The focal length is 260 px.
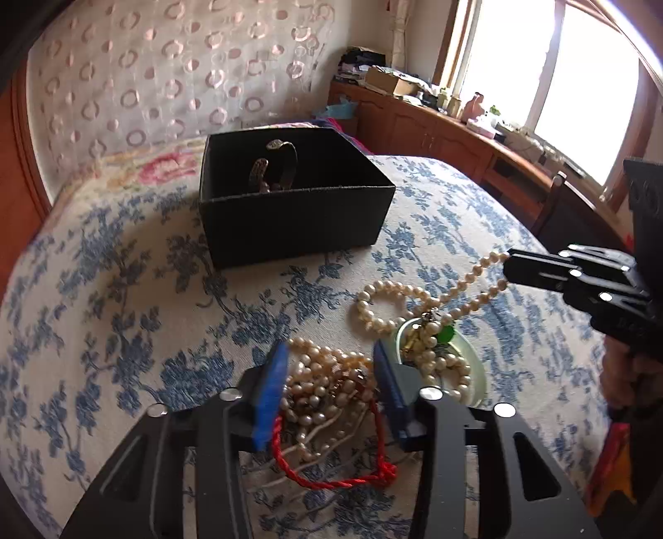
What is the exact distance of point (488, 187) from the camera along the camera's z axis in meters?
1.079

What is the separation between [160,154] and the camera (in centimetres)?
84.9

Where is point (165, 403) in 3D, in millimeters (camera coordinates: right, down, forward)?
(-87, 64, 102)

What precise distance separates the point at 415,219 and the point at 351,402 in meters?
0.191

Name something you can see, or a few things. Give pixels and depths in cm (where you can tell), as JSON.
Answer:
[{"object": "dark bangle", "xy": [276, 168]}, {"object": "pale green jade bangle", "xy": [473, 361]}, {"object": "pearl necklace", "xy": [470, 277]}, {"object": "black open box", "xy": [290, 207], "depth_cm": 14.4}, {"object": "red cord bracelet", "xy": [332, 469]}, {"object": "wooden sideboard", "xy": [435, 129], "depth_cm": 115.4}]

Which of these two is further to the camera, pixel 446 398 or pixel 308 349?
pixel 308 349

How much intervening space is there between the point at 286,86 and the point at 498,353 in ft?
6.964

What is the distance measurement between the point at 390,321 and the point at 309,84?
2.160 meters

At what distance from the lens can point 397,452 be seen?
0.352 ft

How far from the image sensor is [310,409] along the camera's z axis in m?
0.110

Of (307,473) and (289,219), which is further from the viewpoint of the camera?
(289,219)

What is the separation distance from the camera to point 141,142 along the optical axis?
1.245m

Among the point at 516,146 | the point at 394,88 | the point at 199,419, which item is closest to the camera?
the point at 199,419

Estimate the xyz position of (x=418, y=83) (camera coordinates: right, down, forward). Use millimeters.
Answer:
(586, -1330, 1242)

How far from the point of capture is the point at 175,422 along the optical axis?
62 mm

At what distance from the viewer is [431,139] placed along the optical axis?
1210mm

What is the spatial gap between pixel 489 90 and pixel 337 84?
3.932 ft

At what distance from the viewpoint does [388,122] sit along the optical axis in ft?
4.634
